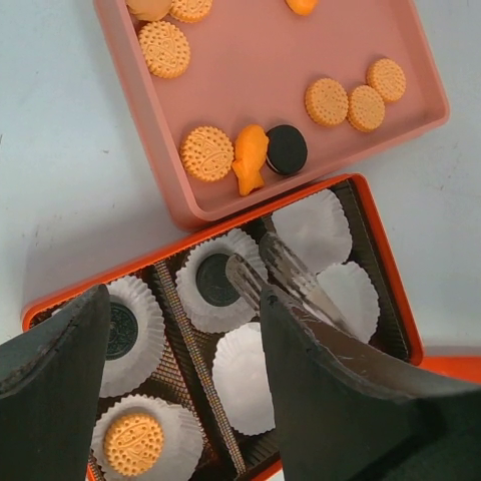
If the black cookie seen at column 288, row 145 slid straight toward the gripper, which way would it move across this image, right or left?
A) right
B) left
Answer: B
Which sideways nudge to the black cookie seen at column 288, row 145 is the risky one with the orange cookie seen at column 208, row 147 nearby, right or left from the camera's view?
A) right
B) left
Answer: B
